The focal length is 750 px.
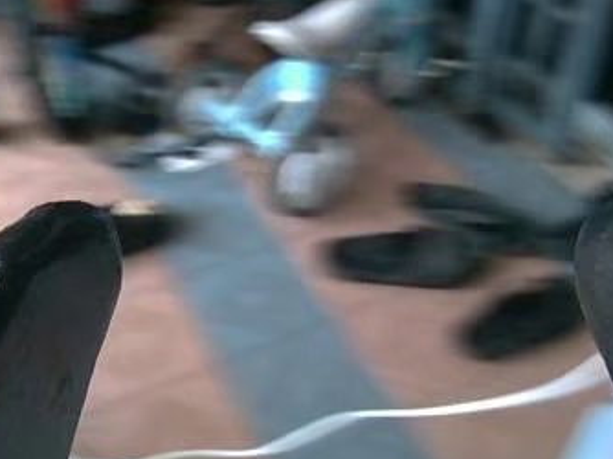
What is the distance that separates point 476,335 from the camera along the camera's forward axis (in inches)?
41.92

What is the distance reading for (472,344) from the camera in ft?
3.472

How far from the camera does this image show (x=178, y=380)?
3.384 ft

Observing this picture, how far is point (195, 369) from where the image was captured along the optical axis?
1.043m

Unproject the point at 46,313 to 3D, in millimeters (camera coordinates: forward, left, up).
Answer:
(77, 27, -9)

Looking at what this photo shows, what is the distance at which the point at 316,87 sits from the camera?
1.242 m

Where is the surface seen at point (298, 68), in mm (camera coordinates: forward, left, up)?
(1239, 12, 269)

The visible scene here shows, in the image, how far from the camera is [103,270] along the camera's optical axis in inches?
3.81

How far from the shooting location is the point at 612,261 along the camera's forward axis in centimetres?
9.2

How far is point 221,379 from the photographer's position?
103.3cm

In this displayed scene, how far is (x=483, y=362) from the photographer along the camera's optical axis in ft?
3.431
